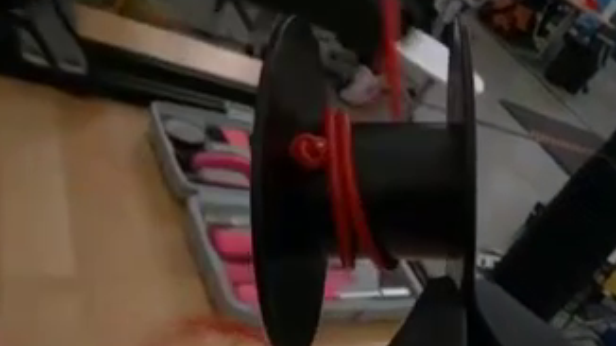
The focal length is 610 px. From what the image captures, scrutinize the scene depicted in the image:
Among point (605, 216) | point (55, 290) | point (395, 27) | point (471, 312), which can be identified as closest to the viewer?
point (471, 312)

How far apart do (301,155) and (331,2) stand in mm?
70

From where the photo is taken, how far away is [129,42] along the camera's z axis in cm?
69.7

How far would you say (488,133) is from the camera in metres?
3.68

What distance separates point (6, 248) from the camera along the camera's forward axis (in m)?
0.42

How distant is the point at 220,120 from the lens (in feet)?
2.09

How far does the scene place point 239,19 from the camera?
3146 mm

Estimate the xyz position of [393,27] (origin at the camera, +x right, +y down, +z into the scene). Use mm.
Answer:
(23, -38, 162)

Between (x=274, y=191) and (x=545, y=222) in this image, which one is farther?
(x=545, y=222)

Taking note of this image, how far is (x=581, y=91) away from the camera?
15.884ft

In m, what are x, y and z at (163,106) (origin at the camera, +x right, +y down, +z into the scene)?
(-0.131, -0.061, 0.604)

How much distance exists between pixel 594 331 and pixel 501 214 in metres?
0.77

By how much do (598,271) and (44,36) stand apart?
0.87m

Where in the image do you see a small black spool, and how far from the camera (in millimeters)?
(365, 180), 118 millimeters

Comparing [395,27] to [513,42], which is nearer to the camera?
[395,27]

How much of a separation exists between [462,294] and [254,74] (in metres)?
0.71

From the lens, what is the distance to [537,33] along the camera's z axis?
5.01 meters

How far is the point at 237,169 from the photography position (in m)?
0.58

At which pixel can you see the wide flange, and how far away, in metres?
(284, 199), 0.120 metres
